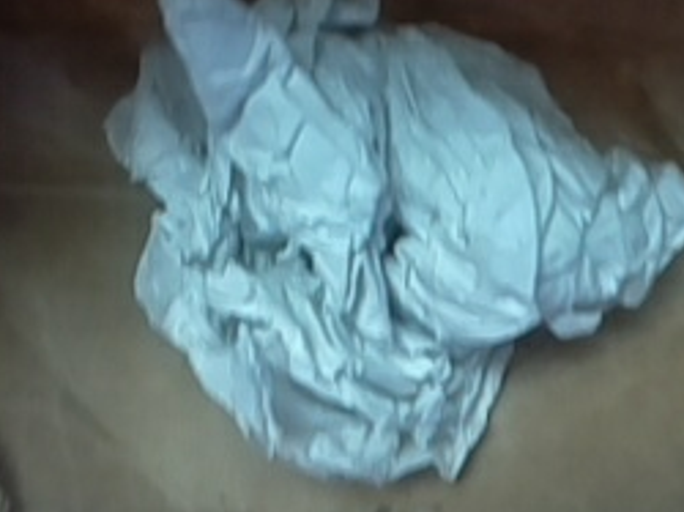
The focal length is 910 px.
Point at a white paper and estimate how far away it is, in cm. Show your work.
Position in the image: (384, 203)
Edge pixels: (190, 359), (490, 48)
Apparent span = √((490 - 190)² + (359 - 48)²) = 432 px
Physical span ≈ 5.0 cm
Distance from the camera = focal length × physical span / apparent span = 910 × 5.0 / 432 = 10.5 cm
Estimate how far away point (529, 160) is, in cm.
9.8
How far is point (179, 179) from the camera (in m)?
0.103
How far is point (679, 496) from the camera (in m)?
0.122
